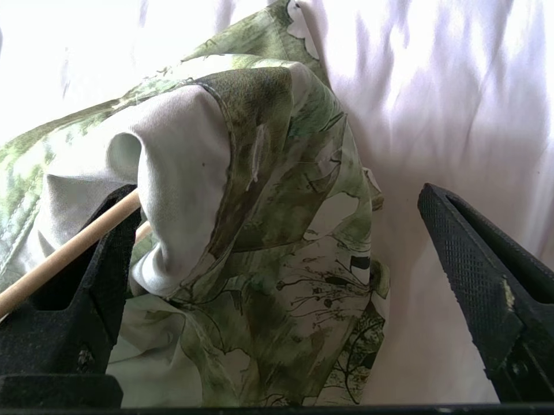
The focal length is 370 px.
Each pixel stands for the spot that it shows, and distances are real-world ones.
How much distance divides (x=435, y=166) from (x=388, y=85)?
0.071 m

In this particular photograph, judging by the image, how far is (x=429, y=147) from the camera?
28.7cm

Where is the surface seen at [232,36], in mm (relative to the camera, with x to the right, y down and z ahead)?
(-33, -125, 270)

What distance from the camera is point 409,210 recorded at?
0.970 ft

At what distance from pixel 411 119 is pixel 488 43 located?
0.070 meters

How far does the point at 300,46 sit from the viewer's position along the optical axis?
0.271 metres

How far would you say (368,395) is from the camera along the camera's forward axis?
31.1cm

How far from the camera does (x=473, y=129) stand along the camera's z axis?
0.916 feet

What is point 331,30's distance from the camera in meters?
0.277

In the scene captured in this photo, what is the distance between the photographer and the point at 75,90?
0.299m

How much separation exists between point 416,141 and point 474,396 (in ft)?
0.644

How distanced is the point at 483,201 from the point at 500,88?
0.081m

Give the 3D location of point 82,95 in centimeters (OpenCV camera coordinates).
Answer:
(-16.3, -9.3, 30.0)

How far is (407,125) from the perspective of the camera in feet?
0.945

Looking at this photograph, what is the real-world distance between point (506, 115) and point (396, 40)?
9.5cm

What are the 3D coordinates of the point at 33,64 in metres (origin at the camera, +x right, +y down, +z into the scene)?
(-0.204, -0.119, 0.297)

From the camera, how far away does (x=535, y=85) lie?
26.8 cm

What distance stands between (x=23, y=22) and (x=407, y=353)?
40.2cm
